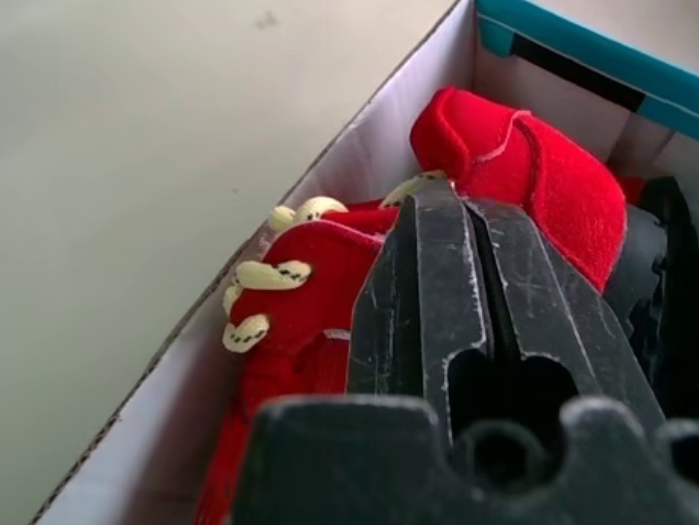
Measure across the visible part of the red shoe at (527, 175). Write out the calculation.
Actual span ≈ 5.5 cm
Opposite edges: (426, 106), (621, 239)
Apparent span = √((621 - 426)² + (239 - 106)²) = 236 px
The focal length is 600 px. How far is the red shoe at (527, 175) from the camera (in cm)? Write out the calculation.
Depth = focal length × actual span / apparent span = 600 × 5.5 / 236 = 14.0 cm
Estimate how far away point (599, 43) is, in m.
0.155
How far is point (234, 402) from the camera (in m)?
0.138
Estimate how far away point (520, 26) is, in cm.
16.6
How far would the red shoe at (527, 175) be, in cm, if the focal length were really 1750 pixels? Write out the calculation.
Depth = focal length × actual span / apparent span = 1750 × 5.5 / 236 = 40.8 cm
